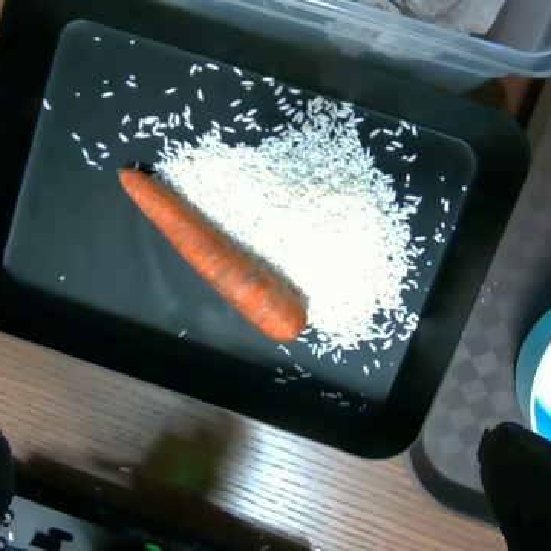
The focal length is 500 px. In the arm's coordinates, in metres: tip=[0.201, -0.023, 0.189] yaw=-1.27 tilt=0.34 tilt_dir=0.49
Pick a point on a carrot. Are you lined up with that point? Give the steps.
Carrot: at (247, 283)
Spot straight below the gripper: (262, 302)
Gap right in the image ≈ -0.008 m
Gap up in the image ≈ 0.010 m
Image right, in the arm's axes = (cos(yaw), sin(yaw)) = (cos(-1.27), sin(-1.27)) = (0.296, -0.955)
Image up, in the arm's axes = (-sin(yaw), cos(yaw)) = (0.955, 0.296)
Move = gap right * image right + gap up * image up = -0.008 * (0.296, -0.955) + 0.010 * (0.955, 0.296) = (0.007, 0.011) m
Goal = tip + move = (0.201, -0.023) + (0.007, 0.011) = (0.208, -0.012) m
Distance to move = sqrt(0.007^2 + 0.011^2) = 0.013 m
Lined up (within 0.02 m)? 0.013 < 0.02, so yes
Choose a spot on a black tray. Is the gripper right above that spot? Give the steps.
Black tray: at (91, 314)
Spot straight below the gripper: (262, 302)
Gap right in the image ≈ -0.105 m
Gap up in the image ≈ -0.015 m
Image right, in the arm's axes = (cos(yaw), sin(yaw)) = (cos(-1.27), sin(-1.27)) = (0.296, -0.955)
Image up, in the arm's axes = (-sin(yaw), cos(yaw)) = (0.955, 0.296)
Move = gap right * image right + gap up * image up = -0.105 * (0.296, -0.955) + (-0.015) * (0.955, 0.296) = (-0.045, 0.096) m
Goal = tip + move = (0.201, -0.023) + (-0.045, 0.096) = (0.156, 0.073) m
Distance to move = sqrt((-0.045)^2 + 0.096^2) = 0.106 m
Lined up (within 0.02 m)? 0.106 >= 0.02, so no
